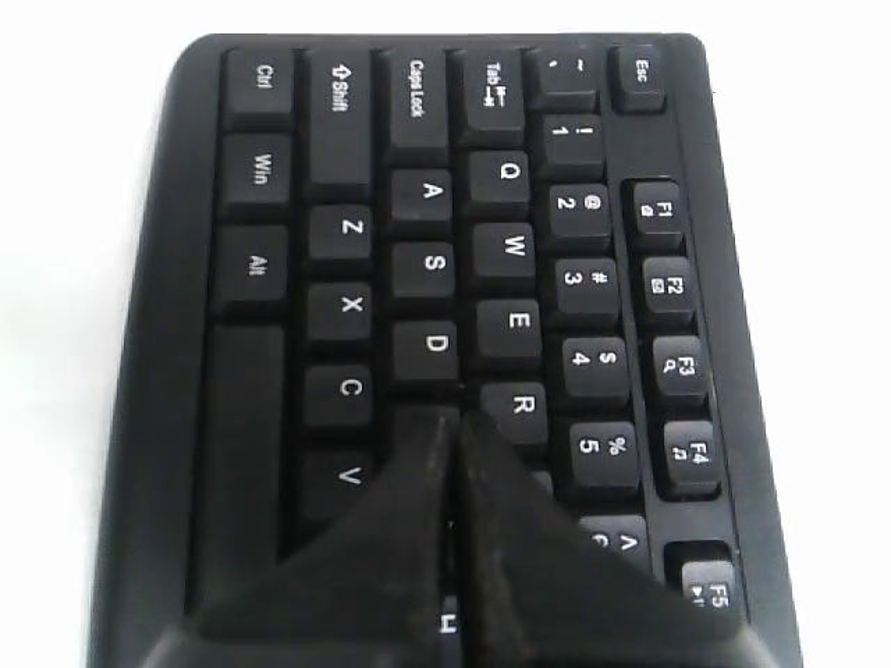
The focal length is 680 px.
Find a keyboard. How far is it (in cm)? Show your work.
Pixel: (455, 223)
Opposite edges: (124, 351), (751, 351)
Size in the image = 751 - 124 = 627 px
Real size: about 14.2 cm
Distance = focal length * real size / size in the image = 680 * 14.2 / 627 = 15.4 cm
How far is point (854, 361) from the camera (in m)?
0.183
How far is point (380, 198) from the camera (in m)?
0.164
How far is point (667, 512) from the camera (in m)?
0.147
